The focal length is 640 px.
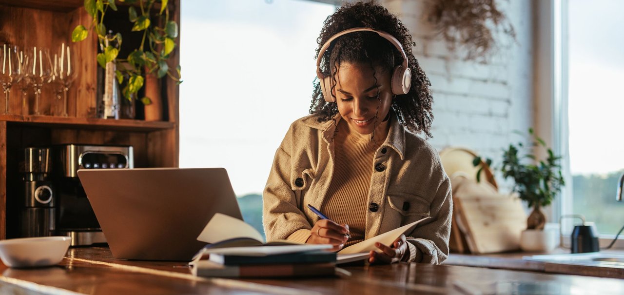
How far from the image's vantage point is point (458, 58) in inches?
124

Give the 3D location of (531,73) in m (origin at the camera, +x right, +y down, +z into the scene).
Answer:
(1.19, -0.40, 3.49)

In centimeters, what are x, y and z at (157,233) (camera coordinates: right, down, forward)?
(-32, 18, 133)

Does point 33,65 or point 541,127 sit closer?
point 33,65

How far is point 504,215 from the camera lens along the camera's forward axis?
9.75 feet

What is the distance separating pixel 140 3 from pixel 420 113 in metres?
1.08

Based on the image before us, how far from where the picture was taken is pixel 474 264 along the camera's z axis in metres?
2.51

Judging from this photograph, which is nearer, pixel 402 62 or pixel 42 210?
pixel 402 62

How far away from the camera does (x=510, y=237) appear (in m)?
2.93

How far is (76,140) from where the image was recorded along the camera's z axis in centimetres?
231

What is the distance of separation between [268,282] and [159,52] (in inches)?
59.8

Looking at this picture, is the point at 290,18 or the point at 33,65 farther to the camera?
the point at 290,18

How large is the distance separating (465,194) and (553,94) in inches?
38.5

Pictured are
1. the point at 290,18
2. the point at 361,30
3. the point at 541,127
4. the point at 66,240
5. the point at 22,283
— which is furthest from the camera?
the point at 541,127

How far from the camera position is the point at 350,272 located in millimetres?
1167

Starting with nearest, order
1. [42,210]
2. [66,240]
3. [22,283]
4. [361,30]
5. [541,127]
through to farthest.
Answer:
1. [22,283]
2. [66,240]
3. [361,30]
4. [42,210]
5. [541,127]

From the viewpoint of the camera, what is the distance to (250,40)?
2.82 meters

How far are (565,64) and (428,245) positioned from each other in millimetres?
2313

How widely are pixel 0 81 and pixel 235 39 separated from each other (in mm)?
1022

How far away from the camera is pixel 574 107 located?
3.39 m

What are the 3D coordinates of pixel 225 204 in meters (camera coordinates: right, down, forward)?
(-0.17, 0.11, 1.24)

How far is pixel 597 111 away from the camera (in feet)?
10.8

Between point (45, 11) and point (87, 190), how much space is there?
1174 millimetres
